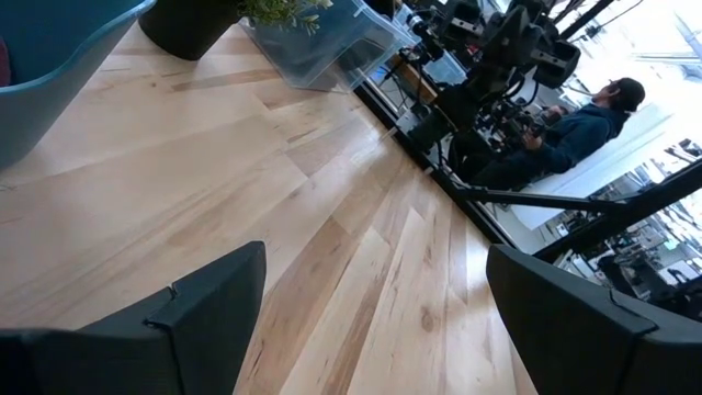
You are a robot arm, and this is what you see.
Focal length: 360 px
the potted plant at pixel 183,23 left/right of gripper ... Left
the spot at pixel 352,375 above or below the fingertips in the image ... Below
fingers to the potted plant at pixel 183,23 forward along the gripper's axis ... 29.6 cm
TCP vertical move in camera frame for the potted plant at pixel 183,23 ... Up
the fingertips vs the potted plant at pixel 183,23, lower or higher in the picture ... Lower
